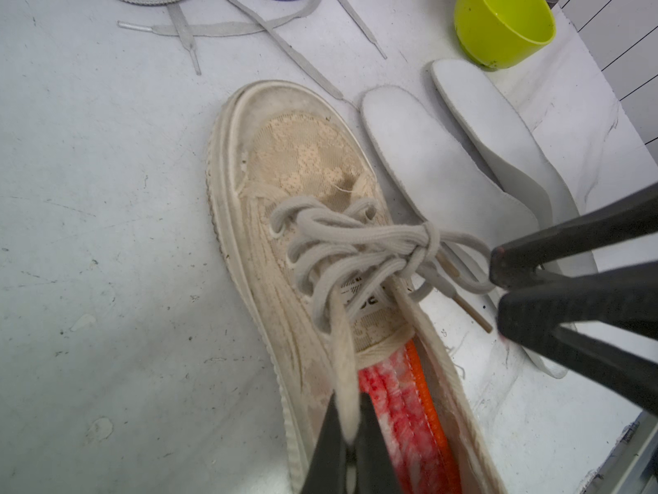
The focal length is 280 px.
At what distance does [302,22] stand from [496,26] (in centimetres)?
18.6

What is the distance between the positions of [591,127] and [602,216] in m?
0.395

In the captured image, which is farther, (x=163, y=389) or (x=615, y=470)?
(x=615, y=470)

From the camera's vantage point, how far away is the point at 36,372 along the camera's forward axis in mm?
127

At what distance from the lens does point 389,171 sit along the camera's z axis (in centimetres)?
20.4

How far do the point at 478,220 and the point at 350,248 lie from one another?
16.2 cm

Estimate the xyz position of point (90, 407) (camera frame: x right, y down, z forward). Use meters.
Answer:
(-0.106, 0.067, 0.129)

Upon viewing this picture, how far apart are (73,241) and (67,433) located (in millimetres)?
81

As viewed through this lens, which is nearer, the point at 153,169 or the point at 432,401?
the point at 432,401

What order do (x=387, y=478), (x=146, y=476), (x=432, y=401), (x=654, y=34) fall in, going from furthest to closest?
(x=654, y=34), (x=146, y=476), (x=432, y=401), (x=387, y=478)

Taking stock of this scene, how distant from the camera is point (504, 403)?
0.193 m

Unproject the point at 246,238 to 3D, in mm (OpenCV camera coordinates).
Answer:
(-36, -4, 124)

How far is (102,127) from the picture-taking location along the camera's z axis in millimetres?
163

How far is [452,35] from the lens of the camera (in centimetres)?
30.4

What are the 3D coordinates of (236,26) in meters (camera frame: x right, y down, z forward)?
(-0.069, -0.155, 0.211)

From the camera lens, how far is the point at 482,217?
0.690ft

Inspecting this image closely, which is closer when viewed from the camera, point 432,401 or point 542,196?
point 432,401

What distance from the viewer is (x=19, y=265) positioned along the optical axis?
13.6cm

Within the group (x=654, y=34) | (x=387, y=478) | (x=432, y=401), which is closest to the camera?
(x=387, y=478)

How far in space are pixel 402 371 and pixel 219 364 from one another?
3.77 inches

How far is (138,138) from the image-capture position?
16.8 cm

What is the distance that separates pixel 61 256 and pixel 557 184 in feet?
1.154

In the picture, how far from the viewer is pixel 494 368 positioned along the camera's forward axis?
0.198 m
